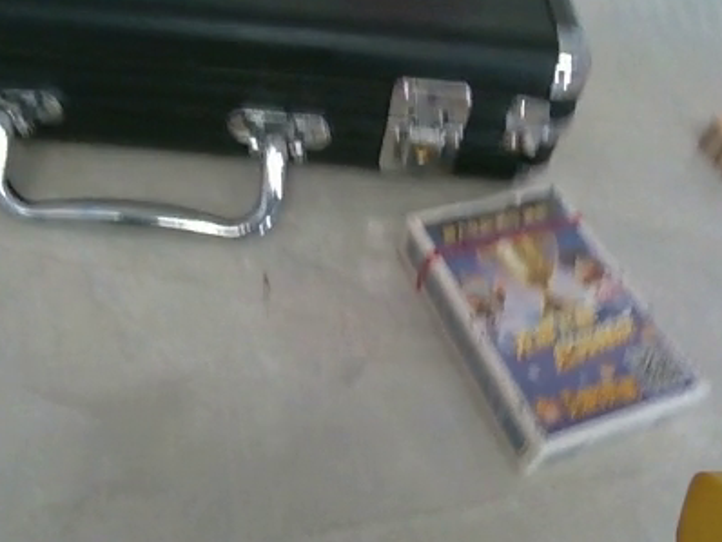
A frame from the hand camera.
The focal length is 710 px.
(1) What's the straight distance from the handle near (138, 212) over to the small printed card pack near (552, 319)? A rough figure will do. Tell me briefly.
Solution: I get 14 cm.
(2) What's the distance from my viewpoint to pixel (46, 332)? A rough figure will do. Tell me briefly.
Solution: Pixel (46, 332) sits about 22 cm away.
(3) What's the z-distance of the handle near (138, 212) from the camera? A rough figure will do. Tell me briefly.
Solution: About 24 cm.
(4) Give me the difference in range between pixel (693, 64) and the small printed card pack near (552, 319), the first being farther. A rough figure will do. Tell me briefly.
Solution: The gap is 13 cm.
